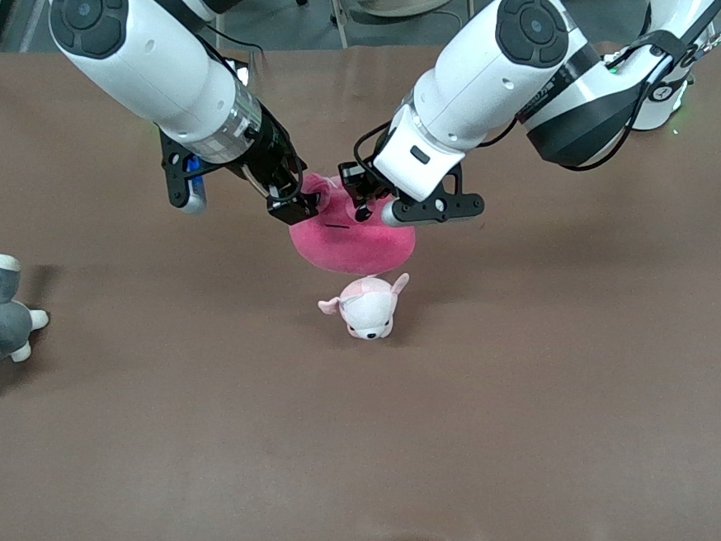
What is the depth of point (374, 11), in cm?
188.6
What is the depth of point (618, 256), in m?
1.166
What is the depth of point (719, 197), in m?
1.209
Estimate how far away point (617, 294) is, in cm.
113.2
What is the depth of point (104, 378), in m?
1.092
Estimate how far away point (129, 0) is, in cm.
40.6
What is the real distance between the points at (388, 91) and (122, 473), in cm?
100.8
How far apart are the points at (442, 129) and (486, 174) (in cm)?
75.0
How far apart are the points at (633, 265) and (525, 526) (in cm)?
57.7
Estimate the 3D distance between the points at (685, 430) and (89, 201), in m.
1.354
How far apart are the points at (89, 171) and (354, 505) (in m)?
0.973
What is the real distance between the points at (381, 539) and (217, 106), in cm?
78.2
